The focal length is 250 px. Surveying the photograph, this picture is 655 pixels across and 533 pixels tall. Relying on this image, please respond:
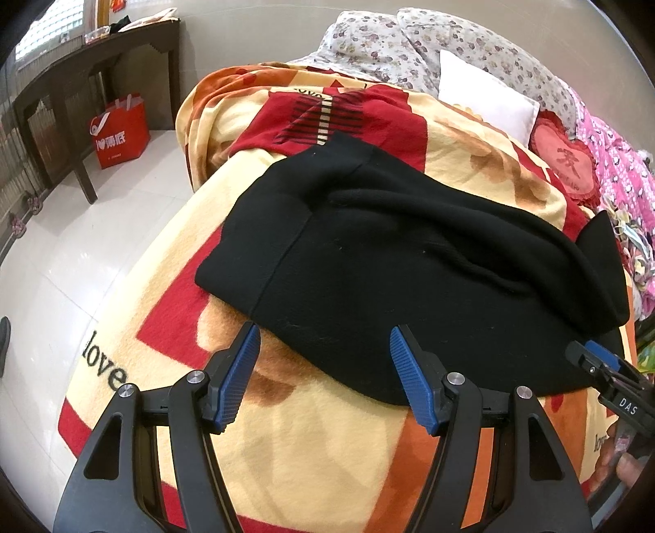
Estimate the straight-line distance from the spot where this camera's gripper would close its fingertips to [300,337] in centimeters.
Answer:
1.3

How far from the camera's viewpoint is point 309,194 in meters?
0.187

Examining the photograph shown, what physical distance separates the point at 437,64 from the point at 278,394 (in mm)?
975

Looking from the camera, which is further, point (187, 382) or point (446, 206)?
point (446, 206)

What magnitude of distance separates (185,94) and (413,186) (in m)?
1.678

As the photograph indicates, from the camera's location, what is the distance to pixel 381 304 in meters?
0.164

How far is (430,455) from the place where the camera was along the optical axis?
0.387 ft

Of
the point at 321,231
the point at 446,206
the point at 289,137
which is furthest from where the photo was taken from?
the point at 289,137

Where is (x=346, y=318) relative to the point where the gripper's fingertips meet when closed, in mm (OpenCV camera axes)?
(13, -6, 10)

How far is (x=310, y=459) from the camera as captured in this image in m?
0.113

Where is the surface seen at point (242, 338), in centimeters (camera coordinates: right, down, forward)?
(-3.5, 3.0, 10.1)

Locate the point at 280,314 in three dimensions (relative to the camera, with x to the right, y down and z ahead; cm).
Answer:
(-2.4, 2.5, 13.6)

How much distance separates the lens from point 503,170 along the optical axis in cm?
25.1

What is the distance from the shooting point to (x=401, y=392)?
12.9 cm

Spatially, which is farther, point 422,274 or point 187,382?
point 422,274

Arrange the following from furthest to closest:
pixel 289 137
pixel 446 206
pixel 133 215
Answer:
1. pixel 133 215
2. pixel 289 137
3. pixel 446 206

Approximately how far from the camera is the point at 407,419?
5.22 inches

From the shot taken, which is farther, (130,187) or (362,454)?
(130,187)

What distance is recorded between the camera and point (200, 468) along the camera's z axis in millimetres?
40

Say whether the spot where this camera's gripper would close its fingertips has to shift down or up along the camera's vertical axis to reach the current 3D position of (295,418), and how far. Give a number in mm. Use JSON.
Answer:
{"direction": "down", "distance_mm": 52}

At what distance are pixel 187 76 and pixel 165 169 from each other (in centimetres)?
67.7

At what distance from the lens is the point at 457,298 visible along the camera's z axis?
177mm

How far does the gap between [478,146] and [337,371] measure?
0.307m

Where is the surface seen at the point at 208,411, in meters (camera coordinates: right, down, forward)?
(-0.036, 0.044, 0.063)

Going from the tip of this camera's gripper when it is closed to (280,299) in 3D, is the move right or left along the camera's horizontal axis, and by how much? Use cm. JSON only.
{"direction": "left", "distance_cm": 2.4}

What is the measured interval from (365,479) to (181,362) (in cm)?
13.3

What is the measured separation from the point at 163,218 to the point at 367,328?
1005mm
